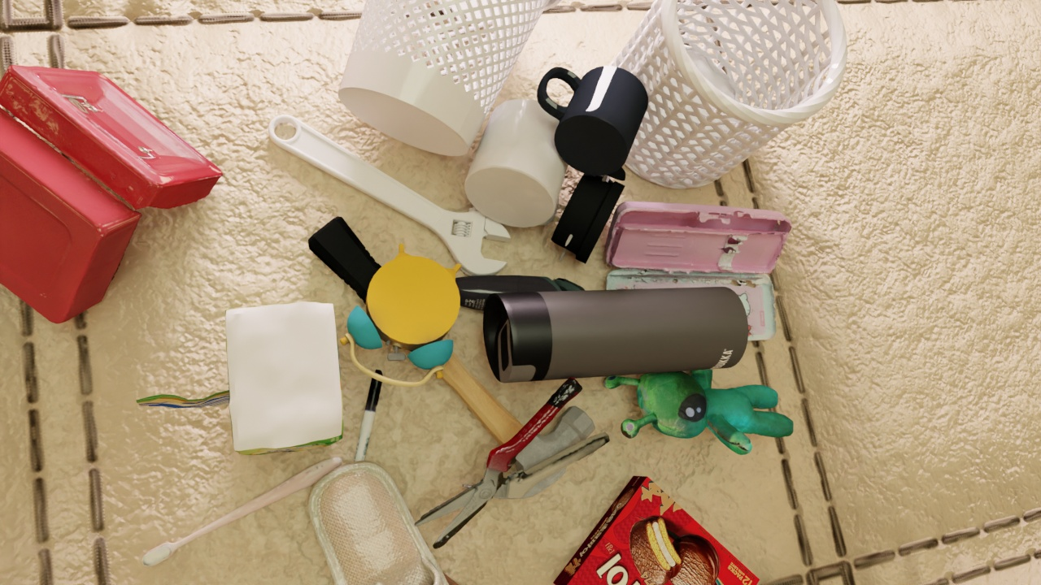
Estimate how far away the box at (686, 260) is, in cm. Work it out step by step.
Edge pixels: (605, 251), (781, 251)
Real size across the line of sight ≈ 19.0 cm
Size in pixels = 781 - 605 = 176 px
Focal length ≈ 750 px
Depth = focal length * real size / size in pixels = 750 * 19.0 / 176 = 81.0 cm
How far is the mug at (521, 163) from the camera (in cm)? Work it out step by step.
Edge pixels: (517, 98), (517, 228)
Real size across the line of sight ≈ 13.1 cm
Size in pixels = 228 - 98 = 130 px
Depth = focal length * real size / size in pixels = 750 * 13.1 / 130 = 75.6 cm
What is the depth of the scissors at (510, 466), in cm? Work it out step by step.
Edge pixels: (435, 548), (583, 411)
Real size across the line of sight ≈ 18.3 cm
Size in pixels = sqrt((583 - 435)^2 + (548 - 411)^2) = 202 px
Depth = focal length * real size / size in pixels = 750 * 18.3 / 202 = 67.9 cm
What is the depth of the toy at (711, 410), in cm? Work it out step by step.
Edge pixels: (607, 388), (784, 415)
Real size across the line of sight ≈ 18.3 cm
Size in pixels = sqrt((784 - 607)^2 + (415 - 388)^2) = 179 px
Depth = focal length * real size / size in pixels = 750 * 18.3 / 179 = 76.7 cm
